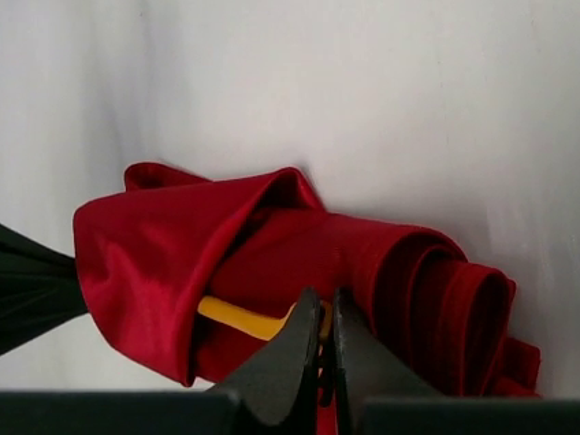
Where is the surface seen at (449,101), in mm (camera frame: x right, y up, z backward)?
(46, 33, -151)

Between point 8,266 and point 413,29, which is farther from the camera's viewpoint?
point 8,266

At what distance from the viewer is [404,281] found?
0.429ft

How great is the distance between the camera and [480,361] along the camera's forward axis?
0.403ft

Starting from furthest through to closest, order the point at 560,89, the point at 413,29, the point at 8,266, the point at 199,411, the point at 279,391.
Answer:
the point at 8,266 > the point at 413,29 > the point at 560,89 > the point at 279,391 > the point at 199,411

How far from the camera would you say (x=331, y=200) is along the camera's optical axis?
189 millimetres

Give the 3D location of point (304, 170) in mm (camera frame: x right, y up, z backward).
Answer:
(6, 17, -200)

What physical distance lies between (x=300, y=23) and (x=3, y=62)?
1.494 ft

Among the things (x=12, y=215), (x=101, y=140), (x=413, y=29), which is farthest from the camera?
(x=12, y=215)

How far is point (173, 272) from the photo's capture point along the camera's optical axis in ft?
0.718

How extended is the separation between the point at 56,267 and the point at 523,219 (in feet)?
0.733

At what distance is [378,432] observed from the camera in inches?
1.43

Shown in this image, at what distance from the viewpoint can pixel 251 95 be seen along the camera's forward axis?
0.227 meters

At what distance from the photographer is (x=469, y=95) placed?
0.146 m

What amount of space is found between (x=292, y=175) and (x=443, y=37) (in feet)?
0.229

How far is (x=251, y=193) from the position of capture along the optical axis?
19.7 centimetres

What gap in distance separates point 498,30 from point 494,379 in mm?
90

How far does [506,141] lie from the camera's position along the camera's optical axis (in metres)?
0.137

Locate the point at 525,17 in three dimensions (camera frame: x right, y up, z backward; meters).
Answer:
(0.060, 0.051, -0.133)

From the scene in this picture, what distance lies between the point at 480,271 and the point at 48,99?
41.0 cm

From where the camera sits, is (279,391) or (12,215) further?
(12,215)

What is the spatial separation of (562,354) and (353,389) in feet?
0.237
